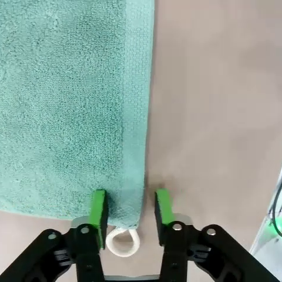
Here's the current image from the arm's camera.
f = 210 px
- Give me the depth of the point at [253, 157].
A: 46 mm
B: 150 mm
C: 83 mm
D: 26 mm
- B
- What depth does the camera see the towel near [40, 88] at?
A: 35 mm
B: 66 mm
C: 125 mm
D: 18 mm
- C
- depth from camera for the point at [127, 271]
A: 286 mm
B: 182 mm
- B
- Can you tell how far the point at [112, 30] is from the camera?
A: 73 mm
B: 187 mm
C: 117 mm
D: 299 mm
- C
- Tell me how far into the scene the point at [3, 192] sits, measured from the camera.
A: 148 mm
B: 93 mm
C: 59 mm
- A
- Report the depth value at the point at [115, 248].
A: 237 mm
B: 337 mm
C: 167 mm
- C
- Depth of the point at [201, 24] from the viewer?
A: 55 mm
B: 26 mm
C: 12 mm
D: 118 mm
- D
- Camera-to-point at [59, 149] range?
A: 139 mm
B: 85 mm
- A
